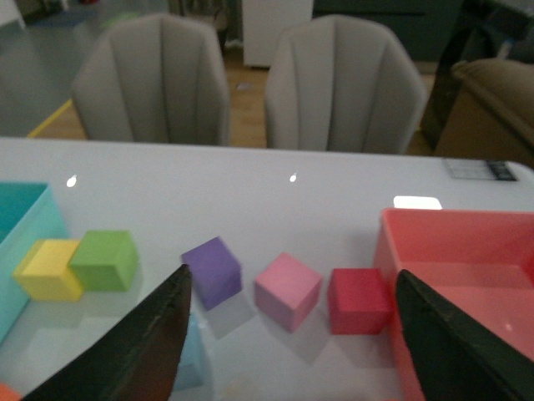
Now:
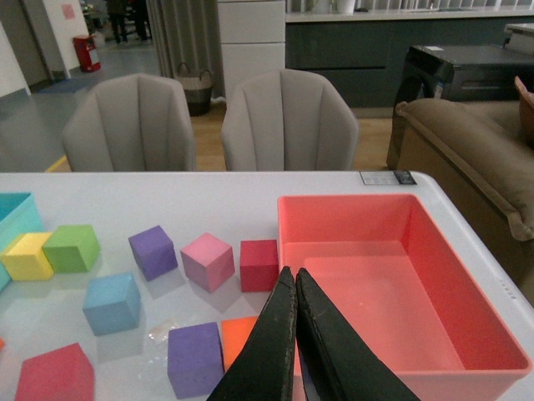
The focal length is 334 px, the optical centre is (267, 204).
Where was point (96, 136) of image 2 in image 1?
[112, 92]
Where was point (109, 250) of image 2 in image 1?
[150, 259]
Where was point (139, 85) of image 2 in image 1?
[163, 29]
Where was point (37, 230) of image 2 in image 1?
[58, 234]
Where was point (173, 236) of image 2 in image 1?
[227, 242]
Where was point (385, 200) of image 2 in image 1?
[517, 219]
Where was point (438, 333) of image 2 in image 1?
out of view
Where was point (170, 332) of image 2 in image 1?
out of view
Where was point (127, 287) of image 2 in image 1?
[193, 341]
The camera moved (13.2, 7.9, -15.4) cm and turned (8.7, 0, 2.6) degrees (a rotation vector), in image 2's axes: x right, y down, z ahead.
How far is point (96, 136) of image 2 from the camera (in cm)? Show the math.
Match in image 1: (112, 92)
Lens distortion: small
Without the rotation = (112, 92) rotated by (-8.7, 0, -2.6) degrees = (114, 153)
Parallax in x = 114 - 96 = 18 px
Pixels from centre = 114 - 267 = -153 px
Depth = (focal length × move right - pixels from centre × move ahead) / parallax = (334 × 13.2 - (-153) × (-15.4)) / 18 = (4408.8 - 2356.2) / 18 = 2052.6 / 18 = 114.0 cm
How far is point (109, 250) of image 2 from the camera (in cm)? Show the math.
Match in image 1: (150, 259)
Lens distortion: small
Without the rotation = (150, 259) rotated by (-8.7, 0, -2.6) degrees = (149, 318)
Parallax in y = 318 - 250 = 68 px
Pixels from centre = 318 - 204 = 114 px
Depth = (focal length × move down - pixels from centre × move ahead) / parallax = (334 × 7.9 - 114 × (-15.4)) / 68 = (2638.6 - (-1755.6)) / 68 = 4394.2 / 68 = 64.6 cm
